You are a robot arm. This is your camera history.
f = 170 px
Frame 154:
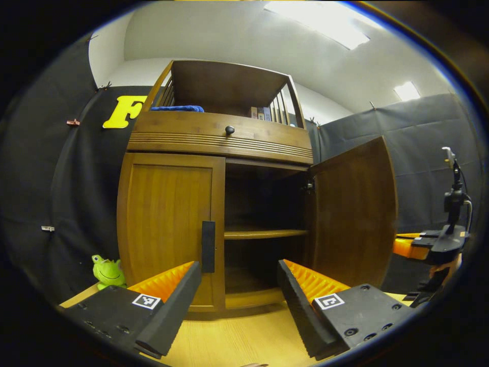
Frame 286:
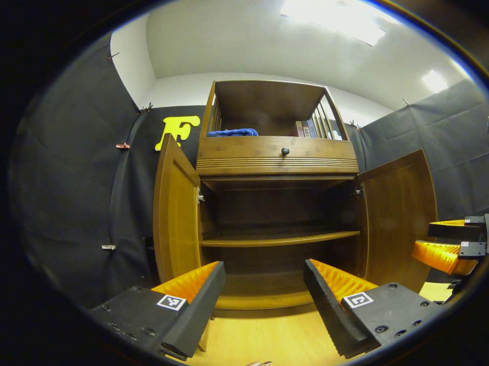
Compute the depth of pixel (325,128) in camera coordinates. 30.3 inches
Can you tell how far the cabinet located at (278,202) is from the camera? 32.4 inches
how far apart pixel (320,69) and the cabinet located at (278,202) 88.6 inches
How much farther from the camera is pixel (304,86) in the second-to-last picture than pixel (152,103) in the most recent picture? 36.4 inches
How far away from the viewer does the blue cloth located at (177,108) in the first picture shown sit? 18.5 inches
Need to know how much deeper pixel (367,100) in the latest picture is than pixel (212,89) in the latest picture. 46.8 inches
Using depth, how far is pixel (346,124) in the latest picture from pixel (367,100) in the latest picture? 60.5 inches
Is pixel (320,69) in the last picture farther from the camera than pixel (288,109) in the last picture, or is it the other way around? Pixel (320,69) in the last picture
